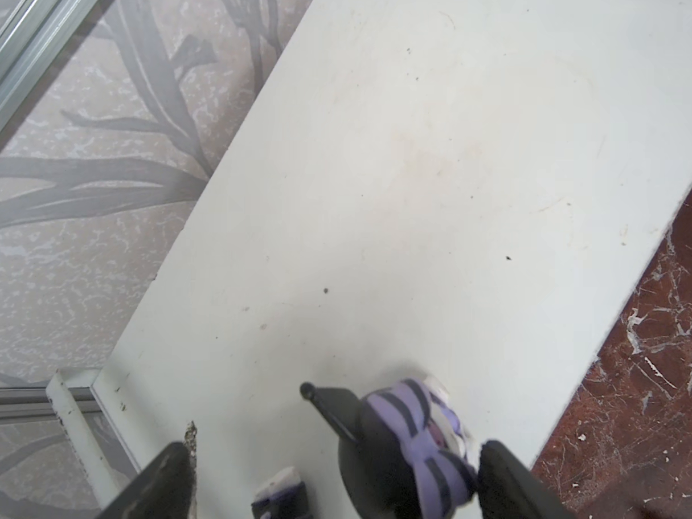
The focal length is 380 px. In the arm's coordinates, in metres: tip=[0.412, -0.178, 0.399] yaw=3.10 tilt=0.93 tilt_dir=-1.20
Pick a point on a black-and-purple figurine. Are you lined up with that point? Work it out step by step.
Black-and-purple figurine: at (411, 454)
Going straight down, the gripper lands at: (344, 462)
Gap right in the image ≈ 0.020 m
Gap up in the image ≈ 0.004 m
Image right, in the arm's axes = (cos(yaw), sin(yaw)) = (cos(3.10), sin(3.10)) = (-0.999, 0.042)
Image up, in the arm's axes = (-sin(yaw), cos(yaw)) = (-0.042, -0.999)
Move = gap right · image right + gap up · image up = 0.020 · (-0.999, 0.042) + 0.004 · (-0.042, -0.999) = (-0.020, -0.003) m
Target = tip + move = (0.412, -0.178) + (-0.020, -0.003) = (0.392, -0.181) m
Distance to move = √((-0.020)² + (-0.003)²) = 0.02022 m
Lined up (within 0.02 m)? 0.02022 ≥ 0.02, so no
